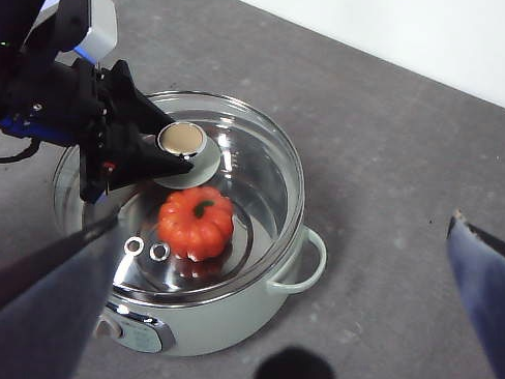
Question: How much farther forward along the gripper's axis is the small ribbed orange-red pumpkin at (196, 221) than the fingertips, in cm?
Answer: 30.1 centimetres.

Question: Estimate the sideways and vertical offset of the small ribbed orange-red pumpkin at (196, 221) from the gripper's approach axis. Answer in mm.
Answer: 92 millimetres left, then 180 millimetres down.

